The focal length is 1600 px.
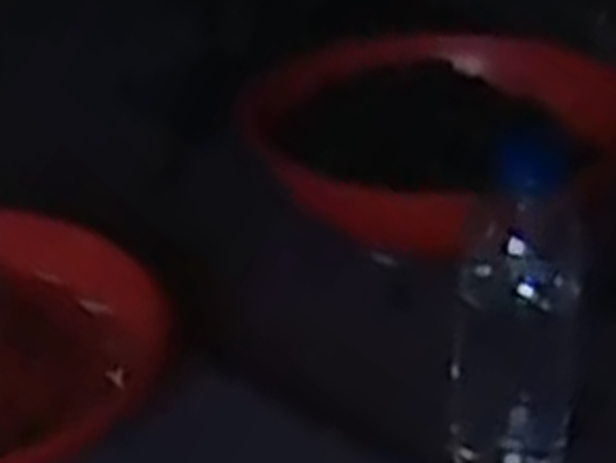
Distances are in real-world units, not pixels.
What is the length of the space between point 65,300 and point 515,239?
27.7 centimetres

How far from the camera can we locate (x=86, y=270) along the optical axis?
878 mm

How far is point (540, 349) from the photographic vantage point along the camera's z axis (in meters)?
0.79

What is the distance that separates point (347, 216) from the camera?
92.5 centimetres

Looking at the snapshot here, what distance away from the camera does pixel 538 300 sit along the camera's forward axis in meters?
0.77

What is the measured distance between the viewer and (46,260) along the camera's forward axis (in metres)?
0.88

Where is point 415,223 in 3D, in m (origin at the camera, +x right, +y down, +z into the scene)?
(0.060, -0.005, 0.890)

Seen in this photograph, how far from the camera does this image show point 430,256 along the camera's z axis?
894 mm

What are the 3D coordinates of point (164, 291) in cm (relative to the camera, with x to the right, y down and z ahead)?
(-7.7, 3.2, 87.0)

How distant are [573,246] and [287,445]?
0.546 feet

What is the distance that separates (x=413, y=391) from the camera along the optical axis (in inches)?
32.56

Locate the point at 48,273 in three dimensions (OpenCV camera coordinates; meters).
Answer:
(-0.142, 0.022, 0.883)

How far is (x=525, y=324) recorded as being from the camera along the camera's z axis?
78.0cm

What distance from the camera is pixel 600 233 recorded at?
0.90 meters
